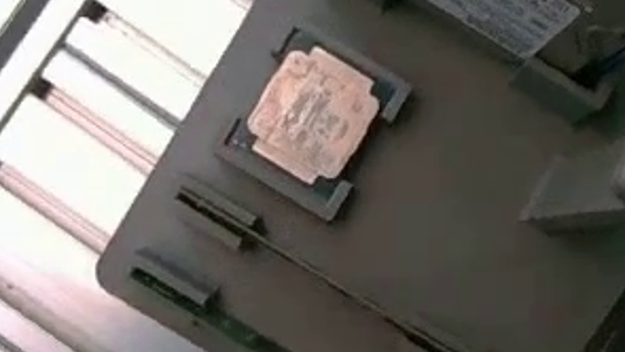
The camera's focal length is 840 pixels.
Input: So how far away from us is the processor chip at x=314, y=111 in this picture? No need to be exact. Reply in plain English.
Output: Relative to the camera, the processor chip at x=314, y=111 sits at a depth of 0.33 m.
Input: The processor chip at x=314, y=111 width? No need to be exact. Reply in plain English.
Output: A grasp on the processor chip at x=314, y=111 requires a jaw opening of about 0.04 m.
